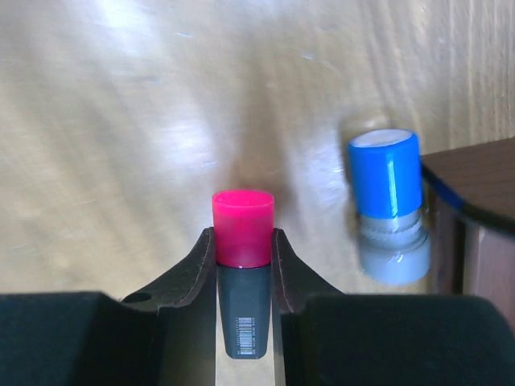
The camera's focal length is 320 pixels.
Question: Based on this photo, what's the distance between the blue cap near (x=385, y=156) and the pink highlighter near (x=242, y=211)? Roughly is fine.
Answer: About 6 cm

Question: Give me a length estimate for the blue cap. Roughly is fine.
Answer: About 4 cm

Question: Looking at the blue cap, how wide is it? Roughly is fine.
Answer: About 3 cm

